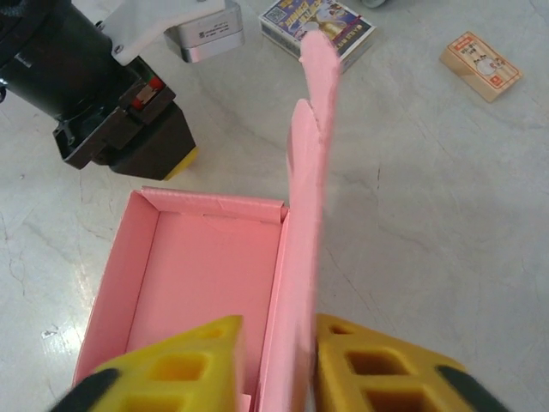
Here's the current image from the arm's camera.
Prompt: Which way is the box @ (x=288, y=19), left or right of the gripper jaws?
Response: Right.

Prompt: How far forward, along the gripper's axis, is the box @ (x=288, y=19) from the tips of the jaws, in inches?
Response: 10.8 inches.

